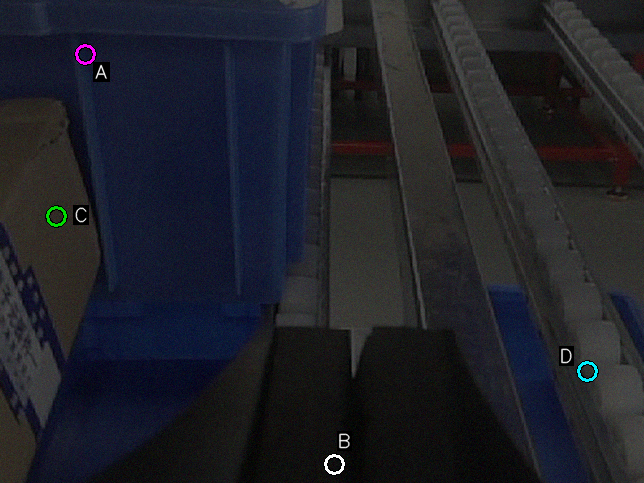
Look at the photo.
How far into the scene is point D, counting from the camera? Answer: Depth: 16 inches.
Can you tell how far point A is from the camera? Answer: Maybe 13 inches.
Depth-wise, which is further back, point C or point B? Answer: Farther: point C
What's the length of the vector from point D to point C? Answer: It comes to 11 inches.
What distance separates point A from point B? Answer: Looks like 11 inches.
